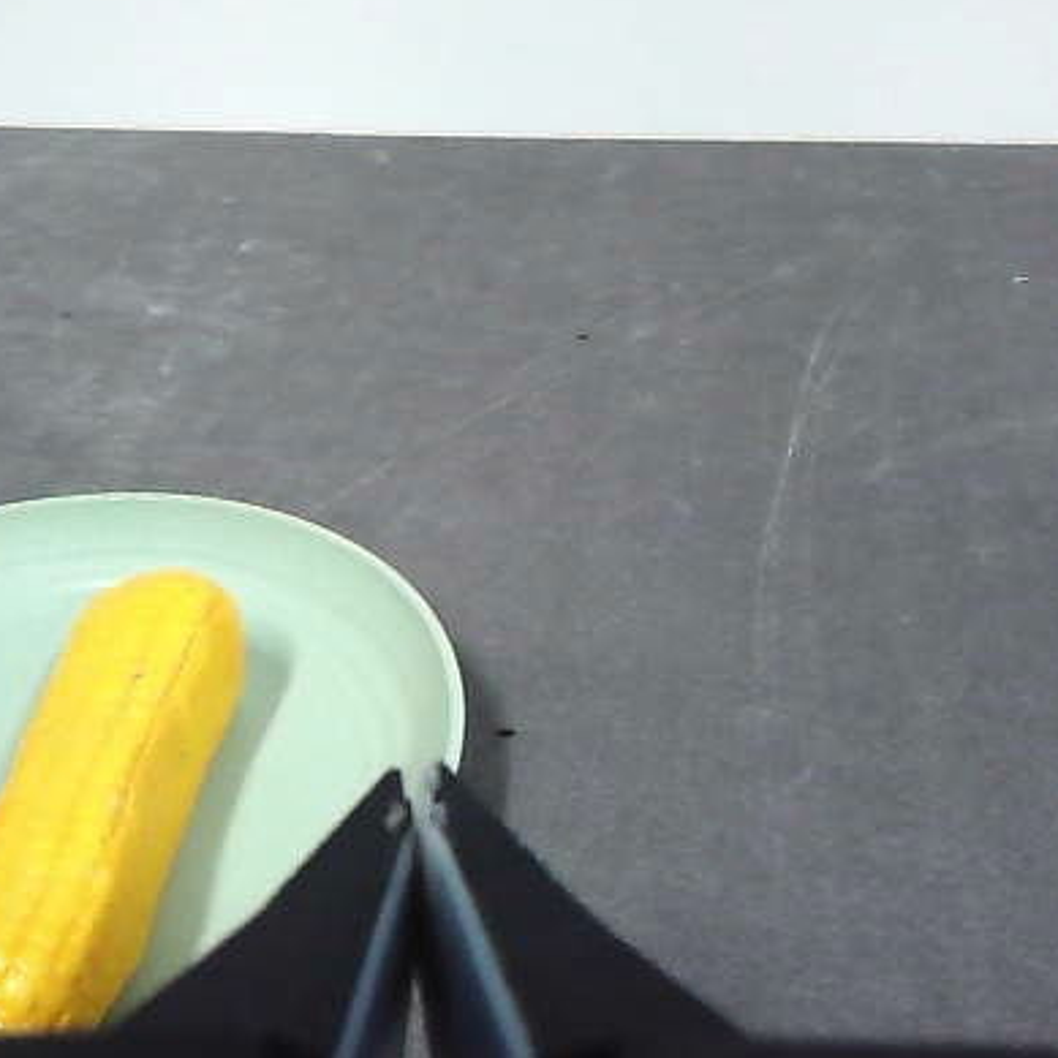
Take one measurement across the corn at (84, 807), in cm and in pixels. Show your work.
True size ≈ 3.8 cm
Edge pixels: (9, 776), (177, 846)
Size in pixels = sqrt((177 - 9)^2 + (846 - 776)^2) = 182 px
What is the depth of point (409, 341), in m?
0.509
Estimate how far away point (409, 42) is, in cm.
73.2
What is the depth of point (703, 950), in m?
0.257
